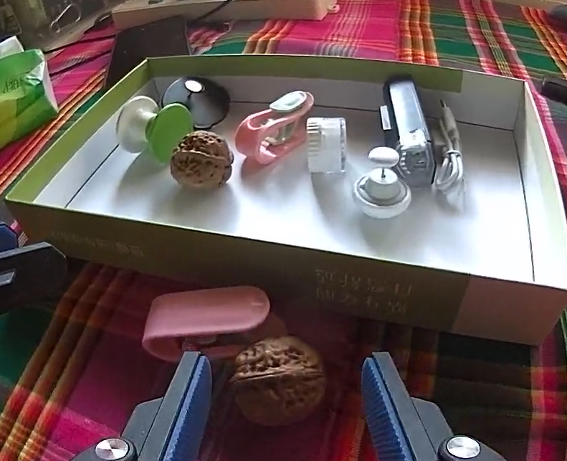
- How much is the distance from point column 21, row 257 to point column 548, row 450, in inches? A rough figure will do. Leave out the unit.
= 7
- Is point column 489, row 326 in excess of 2.2 inches from the lens? Reply YES or NO.
= YES
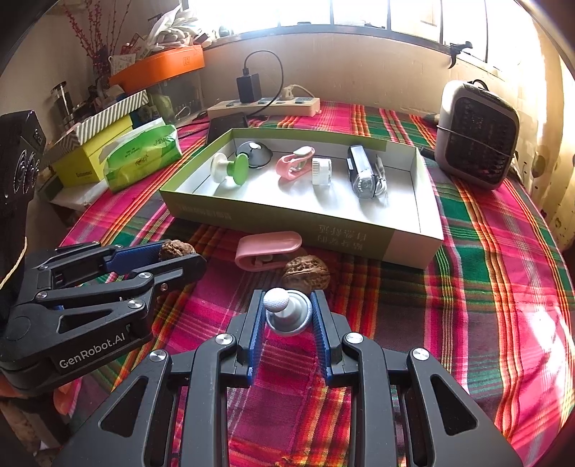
- How much is the distance from point column 241, row 88 to point column 369, row 250, in inches? A rough figure will do. Leave out the unit.
= 18
- Is point column 266, row 413 in excess of 1.6 inches from the lens? Reply YES or NO.
= YES
